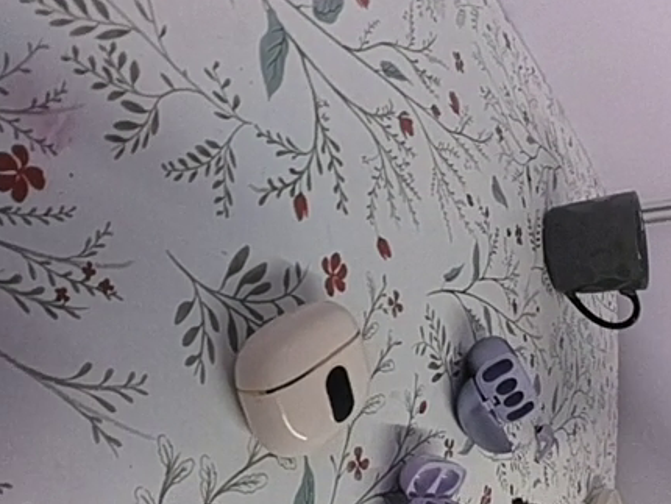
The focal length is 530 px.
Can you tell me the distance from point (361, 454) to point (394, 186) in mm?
127

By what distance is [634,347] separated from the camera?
780 mm

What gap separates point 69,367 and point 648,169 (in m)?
0.81

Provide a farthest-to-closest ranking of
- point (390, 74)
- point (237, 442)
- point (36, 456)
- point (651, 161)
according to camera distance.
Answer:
point (651, 161), point (390, 74), point (237, 442), point (36, 456)

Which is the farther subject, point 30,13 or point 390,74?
point 390,74

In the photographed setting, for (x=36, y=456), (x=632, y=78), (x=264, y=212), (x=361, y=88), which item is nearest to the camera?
(x=36, y=456)

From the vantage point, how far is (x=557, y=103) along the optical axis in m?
0.59

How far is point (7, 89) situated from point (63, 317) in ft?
0.20

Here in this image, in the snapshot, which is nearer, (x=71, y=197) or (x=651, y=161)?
(x=71, y=197)

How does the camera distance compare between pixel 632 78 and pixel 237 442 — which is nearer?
pixel 237 442

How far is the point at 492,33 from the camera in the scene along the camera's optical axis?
42.2 centimetres

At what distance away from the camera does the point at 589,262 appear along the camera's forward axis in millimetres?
424

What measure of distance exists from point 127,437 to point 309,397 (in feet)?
0.18

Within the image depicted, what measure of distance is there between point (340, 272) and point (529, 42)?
0.42 m

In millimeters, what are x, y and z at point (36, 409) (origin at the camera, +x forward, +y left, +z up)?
(113, 74, -38)

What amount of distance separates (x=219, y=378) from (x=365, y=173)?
0.391ft

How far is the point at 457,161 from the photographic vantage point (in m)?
0.32

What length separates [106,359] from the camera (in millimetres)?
131

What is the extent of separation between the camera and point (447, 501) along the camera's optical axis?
0.23 m

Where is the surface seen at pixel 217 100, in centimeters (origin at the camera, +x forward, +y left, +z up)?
(17.4, 4.0, 5.1)

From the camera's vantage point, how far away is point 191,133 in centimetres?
16.4

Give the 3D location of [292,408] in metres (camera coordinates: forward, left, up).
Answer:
(0.155, 0.013, -0.047)

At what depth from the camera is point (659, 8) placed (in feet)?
1.36
